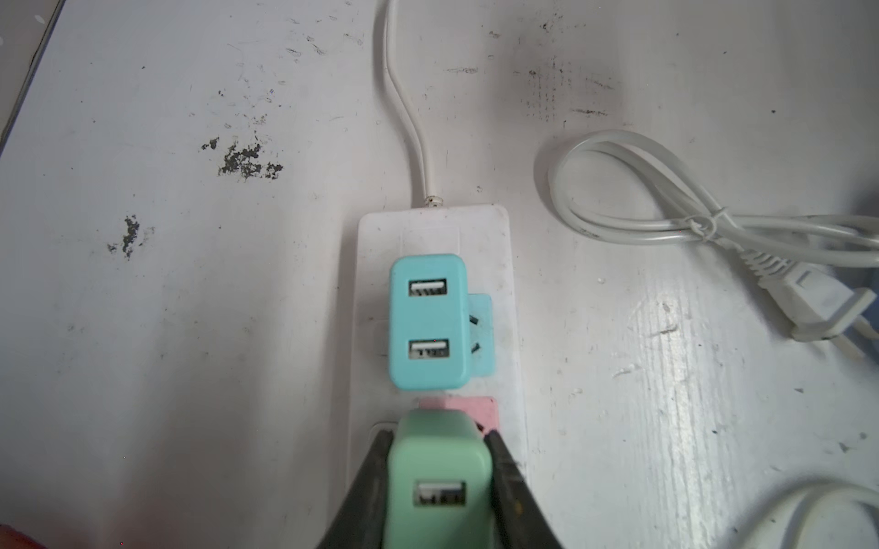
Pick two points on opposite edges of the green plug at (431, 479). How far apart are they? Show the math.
Actual size ≈ 2.5 cm
Opposite edges: (387, 479), (491, 479)
Size in pixels = 491 − 387 = 104 px
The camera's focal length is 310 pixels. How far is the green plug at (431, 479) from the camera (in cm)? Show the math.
Distance from the camera = focal length × actual size / size in pixels = 310 × 2.5 / 104 = 7.5 cm
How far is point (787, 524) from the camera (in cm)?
13.4
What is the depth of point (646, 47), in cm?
19.7
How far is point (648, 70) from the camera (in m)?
0.193
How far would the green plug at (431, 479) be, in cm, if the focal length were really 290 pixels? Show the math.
Distance from the camera = focal length × actual size / size in pixels = 290 × 2.5 / 104 = 7.0 cm
